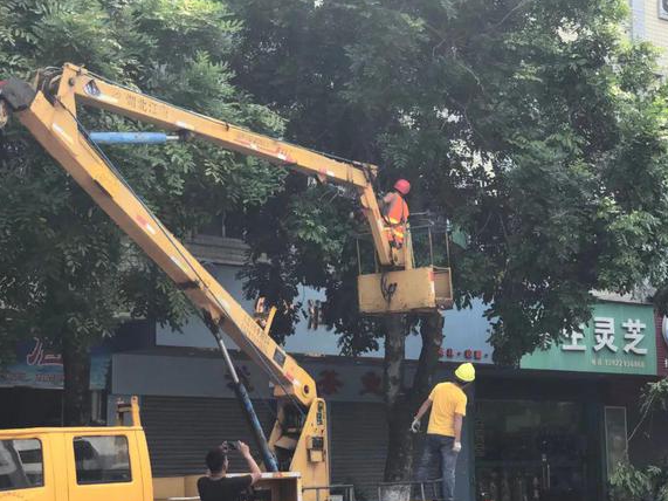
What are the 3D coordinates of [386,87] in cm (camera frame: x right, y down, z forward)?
(64, -199, 1317)

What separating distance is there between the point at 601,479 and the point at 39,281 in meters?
14.1

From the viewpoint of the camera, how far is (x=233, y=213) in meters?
14.2

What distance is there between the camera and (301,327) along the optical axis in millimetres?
15818

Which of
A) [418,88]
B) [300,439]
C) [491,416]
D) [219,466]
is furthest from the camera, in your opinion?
[491,416]

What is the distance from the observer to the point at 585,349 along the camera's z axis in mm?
18726

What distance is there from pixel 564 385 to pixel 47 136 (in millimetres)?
14920

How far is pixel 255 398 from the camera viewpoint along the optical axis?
650 inches

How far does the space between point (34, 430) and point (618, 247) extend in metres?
7.27

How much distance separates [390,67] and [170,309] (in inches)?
155

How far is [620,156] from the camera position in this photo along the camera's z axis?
13224 mm

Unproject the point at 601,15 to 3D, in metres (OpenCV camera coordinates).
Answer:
(3.42, -3.00, 13.83)

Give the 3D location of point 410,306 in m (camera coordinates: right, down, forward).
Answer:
(0.82, 0.60, 11.70)

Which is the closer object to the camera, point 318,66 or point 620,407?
point 318,66

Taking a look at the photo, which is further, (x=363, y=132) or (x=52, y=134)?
(x=363, y=132)

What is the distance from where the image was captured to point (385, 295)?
11937 millimetres

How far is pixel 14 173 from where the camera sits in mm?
10695

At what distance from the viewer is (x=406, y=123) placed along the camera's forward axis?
561 inches

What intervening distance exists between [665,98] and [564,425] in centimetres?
936

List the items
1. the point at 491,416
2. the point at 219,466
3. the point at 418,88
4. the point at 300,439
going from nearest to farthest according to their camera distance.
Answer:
the point at 219,466 < the point at 300,439 < the point at 418,88 < the point at 491,416

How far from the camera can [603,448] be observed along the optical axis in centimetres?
2178

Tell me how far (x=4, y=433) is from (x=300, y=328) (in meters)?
7.51

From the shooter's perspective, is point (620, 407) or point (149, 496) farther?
point (620, 407)
